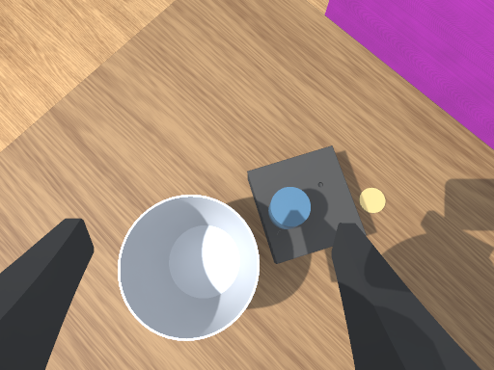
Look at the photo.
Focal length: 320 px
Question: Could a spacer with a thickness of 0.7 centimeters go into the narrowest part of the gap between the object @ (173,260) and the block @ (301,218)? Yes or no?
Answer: yes

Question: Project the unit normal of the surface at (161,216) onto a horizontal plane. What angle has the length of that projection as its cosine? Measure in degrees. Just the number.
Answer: 6

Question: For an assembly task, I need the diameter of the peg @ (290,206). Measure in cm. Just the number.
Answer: 2.7

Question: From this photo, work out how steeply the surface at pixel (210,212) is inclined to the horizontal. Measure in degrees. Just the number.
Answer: 77

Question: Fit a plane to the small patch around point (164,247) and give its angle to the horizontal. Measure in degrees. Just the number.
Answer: 69

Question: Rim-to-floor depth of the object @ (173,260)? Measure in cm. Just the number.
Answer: 7.0

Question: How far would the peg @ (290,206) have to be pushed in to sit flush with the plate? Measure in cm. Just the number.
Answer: 2.9

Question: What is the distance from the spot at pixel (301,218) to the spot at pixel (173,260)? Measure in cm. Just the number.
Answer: 11.8

